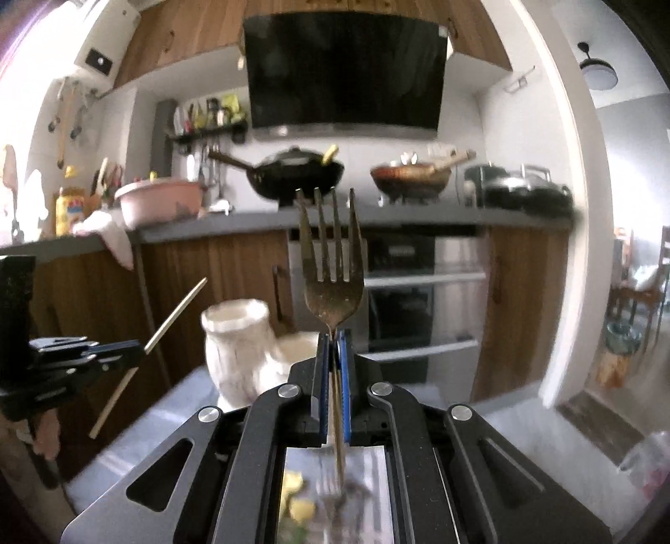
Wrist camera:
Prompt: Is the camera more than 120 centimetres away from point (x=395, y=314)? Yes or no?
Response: No.

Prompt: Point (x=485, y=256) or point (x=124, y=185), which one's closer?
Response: Point (x=485, y=256).

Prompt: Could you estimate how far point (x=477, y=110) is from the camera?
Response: 110.9 centimetres.

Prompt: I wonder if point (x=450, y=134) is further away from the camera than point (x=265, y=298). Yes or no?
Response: Yes.

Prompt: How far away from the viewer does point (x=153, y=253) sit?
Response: 62.4 centimetres.

